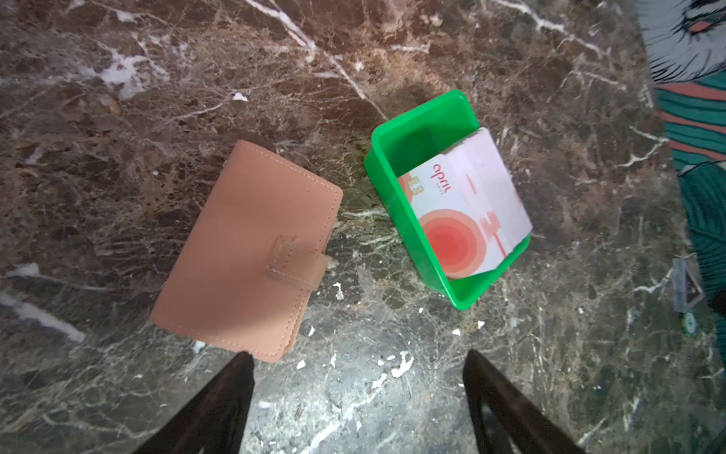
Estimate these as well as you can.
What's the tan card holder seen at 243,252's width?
Somewhere near 0.075 metres.
